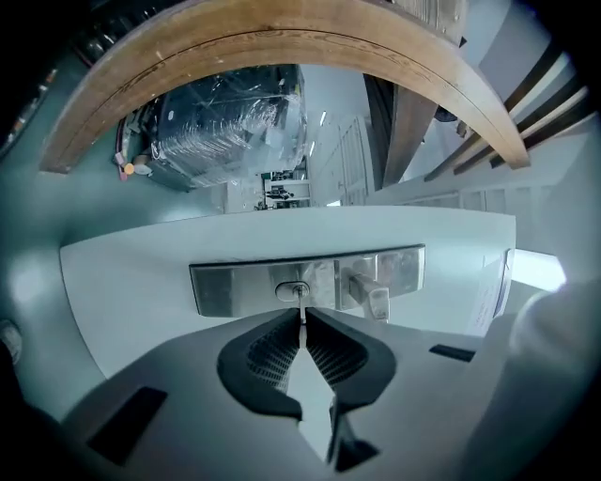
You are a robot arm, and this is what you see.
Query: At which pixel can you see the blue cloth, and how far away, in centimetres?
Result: I'd need a view that shows the blue cloth, and this one doesn't.
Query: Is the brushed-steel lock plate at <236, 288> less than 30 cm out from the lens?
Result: yes
